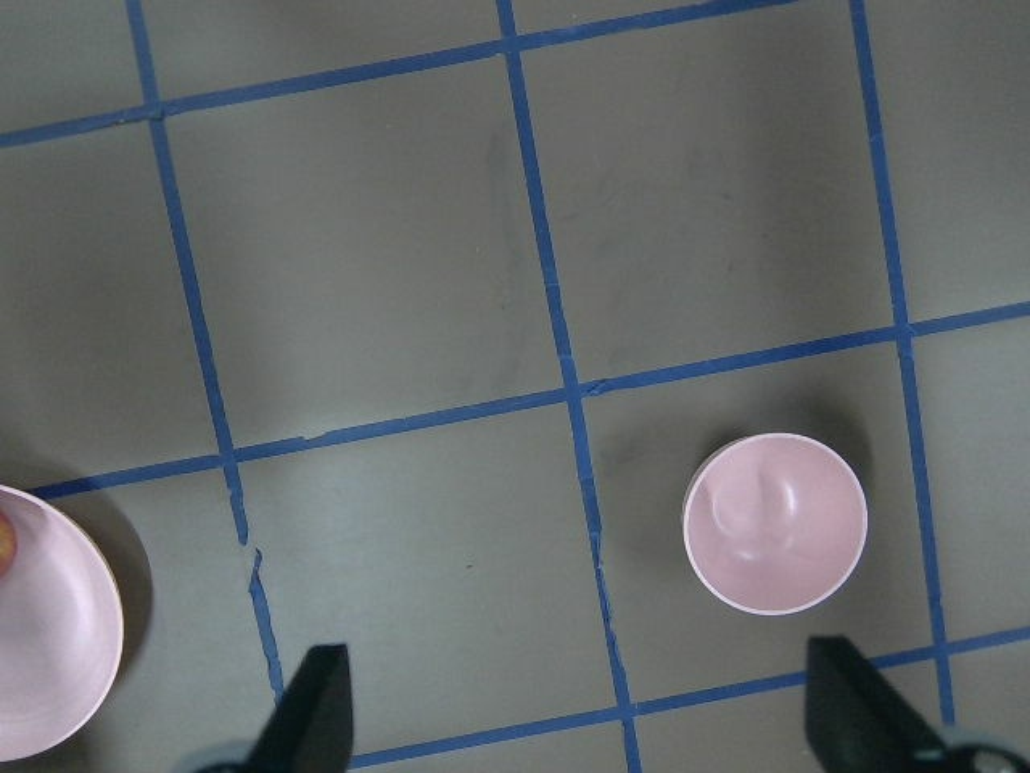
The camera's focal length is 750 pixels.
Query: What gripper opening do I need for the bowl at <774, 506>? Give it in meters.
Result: 0.118 m
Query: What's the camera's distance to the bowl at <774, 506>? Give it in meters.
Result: 0.533 m
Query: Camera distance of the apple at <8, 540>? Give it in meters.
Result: 0.505 m
